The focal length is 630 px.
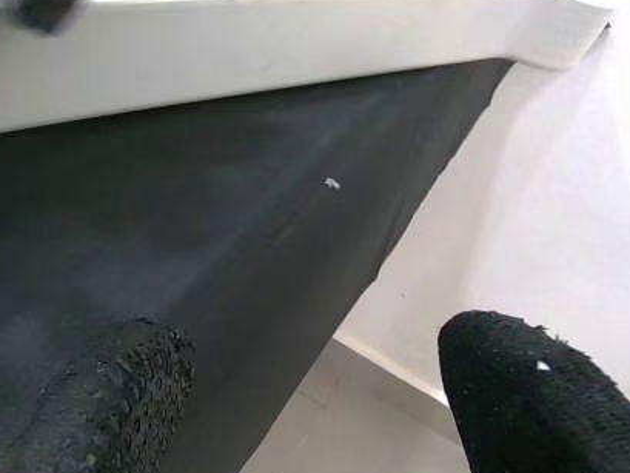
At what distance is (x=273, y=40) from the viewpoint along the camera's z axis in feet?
0.831

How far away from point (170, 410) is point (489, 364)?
0.043m

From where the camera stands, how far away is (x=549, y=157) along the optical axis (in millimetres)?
698

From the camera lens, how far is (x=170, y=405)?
0.082m

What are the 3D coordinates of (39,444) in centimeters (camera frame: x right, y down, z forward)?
(-2.7, 2.0, 5.9)

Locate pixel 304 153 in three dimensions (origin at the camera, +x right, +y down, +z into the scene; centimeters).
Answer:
(-0.5, -3.3, 26.1)

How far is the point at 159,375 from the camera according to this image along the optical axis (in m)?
0.079

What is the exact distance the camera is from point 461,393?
0.094 meters

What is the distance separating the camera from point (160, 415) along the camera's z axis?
0.255 ft

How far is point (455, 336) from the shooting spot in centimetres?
9.7

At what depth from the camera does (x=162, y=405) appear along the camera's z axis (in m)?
0.078

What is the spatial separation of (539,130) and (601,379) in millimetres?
659

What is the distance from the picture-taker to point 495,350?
0.085 metres

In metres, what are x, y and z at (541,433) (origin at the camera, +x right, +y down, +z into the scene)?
(0.025, 0.022, 0.071)
